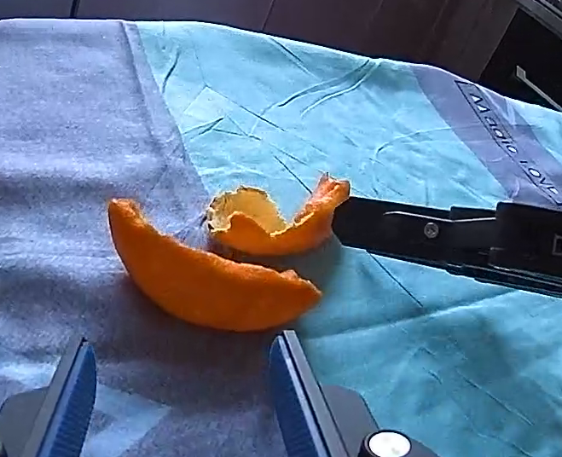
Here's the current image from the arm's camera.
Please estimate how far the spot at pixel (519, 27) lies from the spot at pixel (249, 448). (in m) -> Approximately 1.698 metres
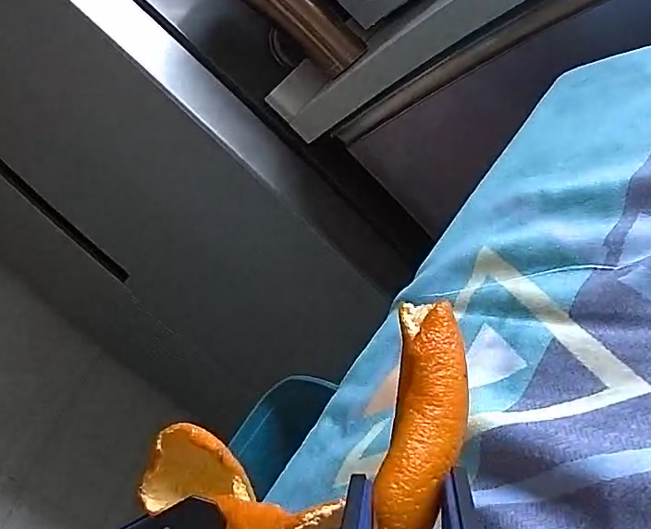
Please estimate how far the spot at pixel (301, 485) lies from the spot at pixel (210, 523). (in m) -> Approximately 0.113 metres
